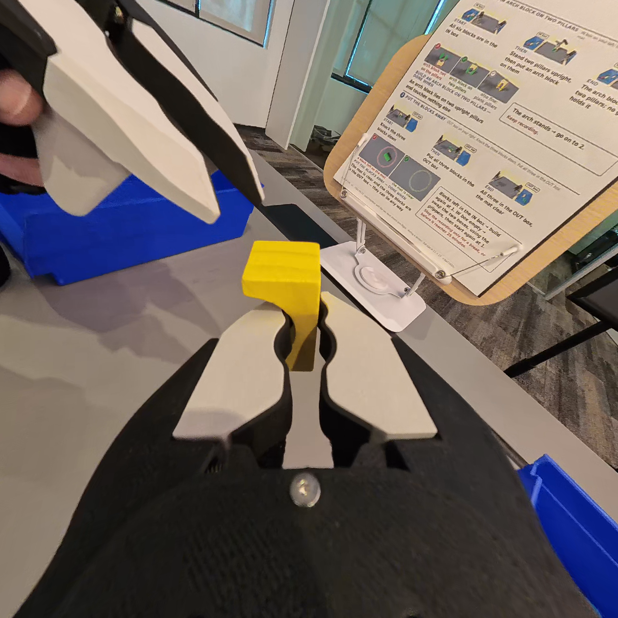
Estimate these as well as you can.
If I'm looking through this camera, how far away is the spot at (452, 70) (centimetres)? about 33.7cm
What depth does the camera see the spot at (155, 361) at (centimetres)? about 27.7cm
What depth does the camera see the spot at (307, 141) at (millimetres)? about 3314mm
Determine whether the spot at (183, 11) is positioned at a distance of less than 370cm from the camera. yes
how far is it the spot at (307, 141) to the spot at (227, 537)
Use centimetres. about 392.8cm
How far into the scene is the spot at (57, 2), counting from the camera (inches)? about 3.2in
